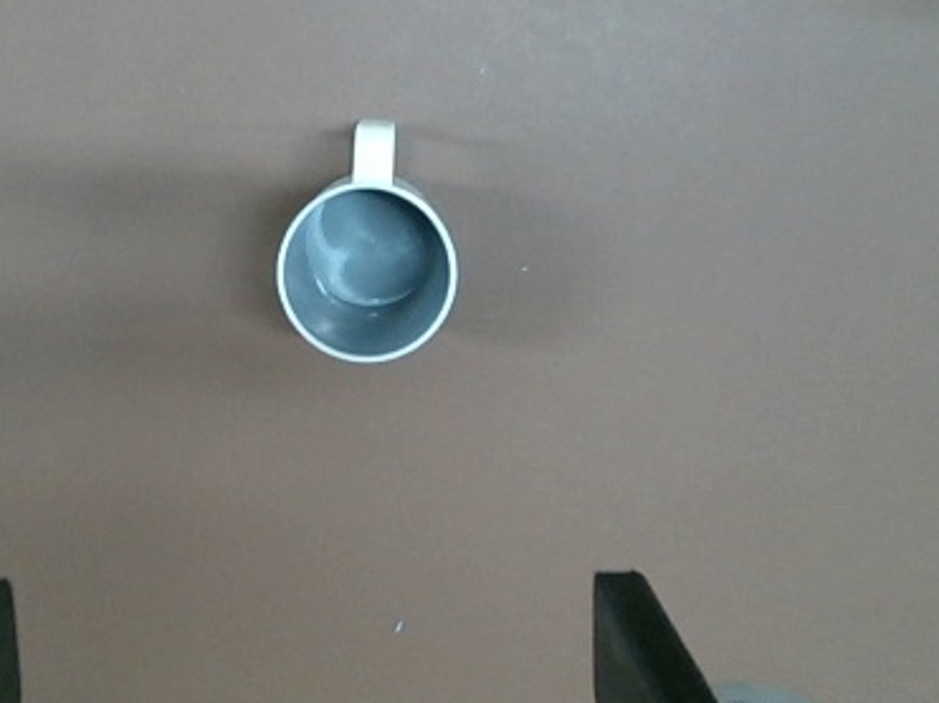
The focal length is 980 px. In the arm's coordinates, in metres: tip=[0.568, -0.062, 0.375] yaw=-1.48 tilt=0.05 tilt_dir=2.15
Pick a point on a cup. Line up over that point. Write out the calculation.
Cup: at (370, 254)
Going straight down, the gripper lands at: (375, 250)
Offset right in the image ≈ -0.003 m
Offset up in the image ≈ -0.002 m
Image right, in the arm's axes = (cos(yaw), sin(yaw)) = (cos(-1.48), sin(-1.48)) = (0.091, -0.996)
Image up, in the arm's axes = (-sin(yaw), cos(yaw)) = (0.996, 0.091)
Move = offset right · image right + offset up · image up = -0.003 · (0.091, -0.996) + (-0.002) · (0.996, 0.091) = (-0.002, 0.003) m
Goal = tip + move = (0.568, -0.062) + (-0.002, 0.003) = (0.566, -0.059) m
Distance to move = √((-0.002)² + 0.003²) = 0.004 m
Lined up already (within 0.02 m)? 0.004 < 0.02, so yes
